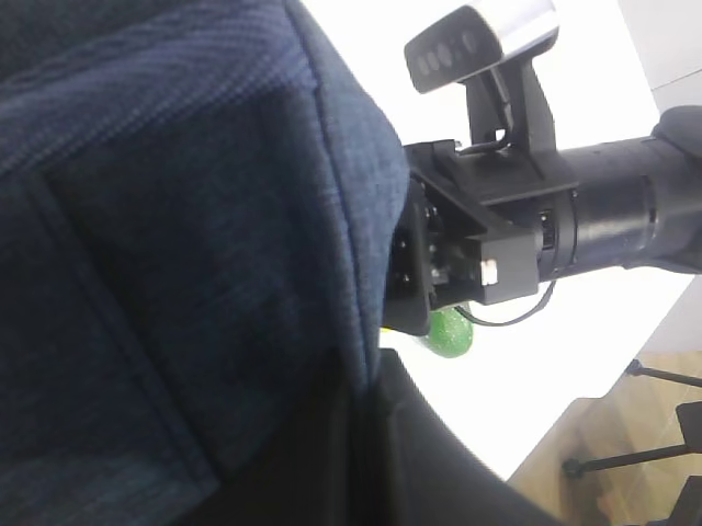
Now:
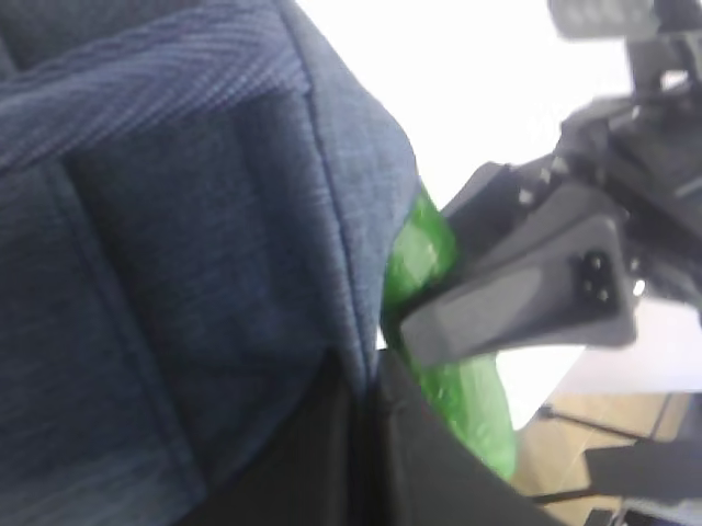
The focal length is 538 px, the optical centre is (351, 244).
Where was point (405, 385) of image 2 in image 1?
on the gripper
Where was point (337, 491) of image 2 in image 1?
on the gripper
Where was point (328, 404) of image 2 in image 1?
on the gripper
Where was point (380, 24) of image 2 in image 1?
out of view
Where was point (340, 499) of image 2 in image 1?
on the gripper
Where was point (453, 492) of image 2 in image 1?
on the gripper
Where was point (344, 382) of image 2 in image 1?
on the gripper
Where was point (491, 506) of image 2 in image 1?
on the gripper
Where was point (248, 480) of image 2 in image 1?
on the gripper
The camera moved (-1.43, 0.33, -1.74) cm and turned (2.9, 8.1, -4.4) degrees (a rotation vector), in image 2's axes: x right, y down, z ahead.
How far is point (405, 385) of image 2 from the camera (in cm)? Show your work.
In image 1: it moves with the camera, so can't triangulate
Depth ≈ 9.8 cm
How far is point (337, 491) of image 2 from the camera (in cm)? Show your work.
In image 1: it moves with the camera, so can't triangulate
Depth ≈ 6.8 cm
